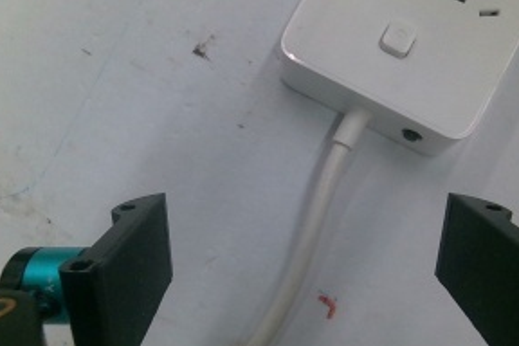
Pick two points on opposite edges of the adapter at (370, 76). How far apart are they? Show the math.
Real size ≈ 8.7 cm
Opposite edges: (283, 76), (501, 76)
Apparent size = 501 - 283 = 218 px
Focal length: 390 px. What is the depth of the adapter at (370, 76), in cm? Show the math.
Depth = focal length × real size / apparent size = 390 × 8.7 / 218 = 15.6 cm
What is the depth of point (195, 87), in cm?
18.9
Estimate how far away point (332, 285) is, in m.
0.18
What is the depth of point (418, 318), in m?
0.17
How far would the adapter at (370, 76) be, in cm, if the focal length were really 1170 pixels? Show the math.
Depth = focal length × real size / apparent size = 1170 × 8.7 / 218 = 46.7 cm
